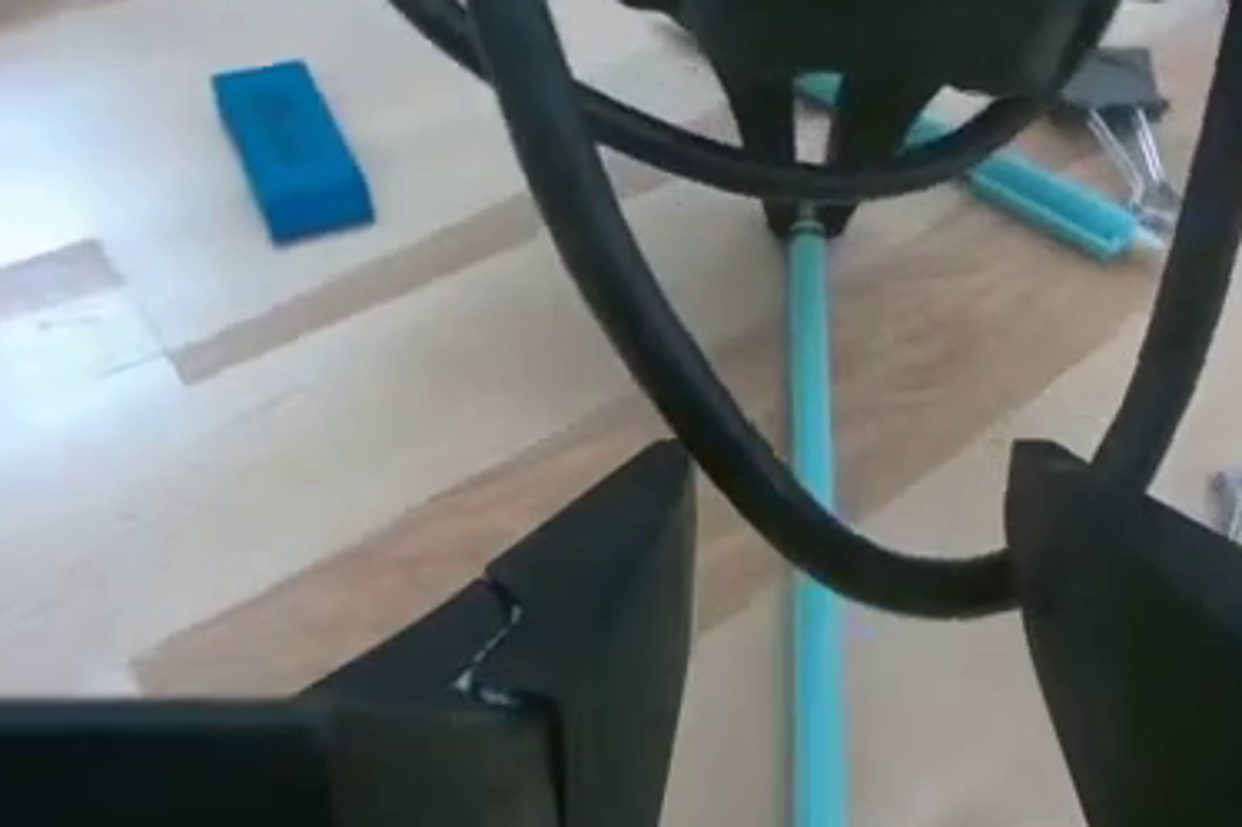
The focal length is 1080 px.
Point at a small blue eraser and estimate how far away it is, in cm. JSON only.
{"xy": [303, 174], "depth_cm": 18.4}
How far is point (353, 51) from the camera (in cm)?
22.3
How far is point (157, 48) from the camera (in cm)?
21.3
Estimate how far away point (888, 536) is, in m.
0.17
